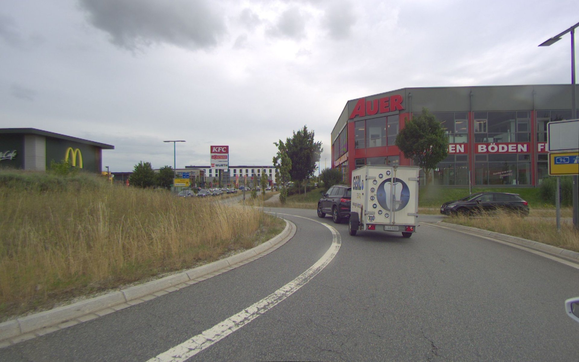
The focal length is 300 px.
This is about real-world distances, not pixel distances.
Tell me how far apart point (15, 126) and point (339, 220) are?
46.4 meters

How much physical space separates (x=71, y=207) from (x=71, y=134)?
47.1 m

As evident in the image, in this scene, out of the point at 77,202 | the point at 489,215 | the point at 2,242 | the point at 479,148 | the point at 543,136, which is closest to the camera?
the point at 2,242

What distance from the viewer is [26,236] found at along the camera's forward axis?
572cm

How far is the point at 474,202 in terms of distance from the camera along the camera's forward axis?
1292 centimetres

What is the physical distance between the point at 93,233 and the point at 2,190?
386 cm

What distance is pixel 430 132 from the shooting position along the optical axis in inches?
1031

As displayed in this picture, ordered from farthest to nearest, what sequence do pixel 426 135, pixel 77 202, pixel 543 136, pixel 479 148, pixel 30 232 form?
pixel 479 148
pixel 426 135
pixel 543 136
pixel 77 202
pixel 30 232

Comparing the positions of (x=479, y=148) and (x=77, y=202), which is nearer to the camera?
(x=77, y=202)

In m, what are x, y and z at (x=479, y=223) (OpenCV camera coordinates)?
(7.26, 1.49, 11.48)

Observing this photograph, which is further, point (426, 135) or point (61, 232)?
point (426, 135)

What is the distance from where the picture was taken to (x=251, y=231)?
8.58m

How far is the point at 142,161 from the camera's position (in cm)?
5763

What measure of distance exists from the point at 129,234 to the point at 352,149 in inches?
1310

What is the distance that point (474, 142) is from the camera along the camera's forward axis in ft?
108

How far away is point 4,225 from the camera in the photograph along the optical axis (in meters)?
5.90

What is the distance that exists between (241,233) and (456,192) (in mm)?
25450

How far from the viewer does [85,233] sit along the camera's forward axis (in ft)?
20.8

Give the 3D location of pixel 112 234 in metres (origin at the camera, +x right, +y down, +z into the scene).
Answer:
(-3.95, 1.08, 6.52)

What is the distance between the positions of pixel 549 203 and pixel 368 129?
64.9 ft

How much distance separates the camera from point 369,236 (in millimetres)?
7985

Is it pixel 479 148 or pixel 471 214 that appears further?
pixel 479 148

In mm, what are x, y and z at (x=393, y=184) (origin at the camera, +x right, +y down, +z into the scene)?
(2729, 43, 7923)
